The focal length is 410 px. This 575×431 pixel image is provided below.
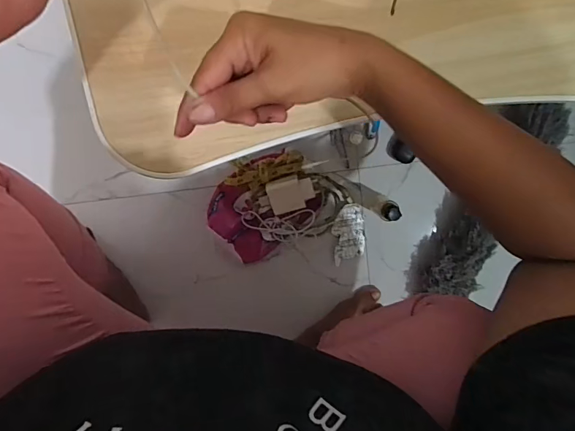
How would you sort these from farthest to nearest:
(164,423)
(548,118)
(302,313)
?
(302,313) > (548,118) > (164,423)

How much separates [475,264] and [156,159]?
1.541 feet

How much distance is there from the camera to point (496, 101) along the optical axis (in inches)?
15.33

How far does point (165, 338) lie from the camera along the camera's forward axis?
0.999 feet

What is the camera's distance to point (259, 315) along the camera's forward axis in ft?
2.221

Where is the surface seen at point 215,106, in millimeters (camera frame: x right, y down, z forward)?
(-45, -70, 264)

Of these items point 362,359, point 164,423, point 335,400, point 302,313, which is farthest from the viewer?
point 302,313

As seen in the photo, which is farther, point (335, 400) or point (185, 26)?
point (185, 26)

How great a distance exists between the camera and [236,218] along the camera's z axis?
0.610 meters

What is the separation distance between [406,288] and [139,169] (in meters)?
0.468

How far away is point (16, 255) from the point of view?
1.011 ft

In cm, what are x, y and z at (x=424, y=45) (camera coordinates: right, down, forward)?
(13.1, -16.1, 38.0)

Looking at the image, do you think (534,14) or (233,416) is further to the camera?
(534,14)

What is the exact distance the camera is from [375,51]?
0.254 metres

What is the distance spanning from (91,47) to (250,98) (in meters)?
0.204

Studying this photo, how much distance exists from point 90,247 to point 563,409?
1.408ft

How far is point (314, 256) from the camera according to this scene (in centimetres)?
66.5

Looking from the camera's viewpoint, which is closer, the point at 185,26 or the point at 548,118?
the point at 185,26

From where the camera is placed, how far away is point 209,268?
2.196 feet

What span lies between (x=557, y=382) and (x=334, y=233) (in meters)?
0.443

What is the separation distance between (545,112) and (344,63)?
0.456 m

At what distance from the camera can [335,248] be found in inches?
25.92

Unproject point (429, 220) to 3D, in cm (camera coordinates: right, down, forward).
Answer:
(23.2, 0.8, 65.2)
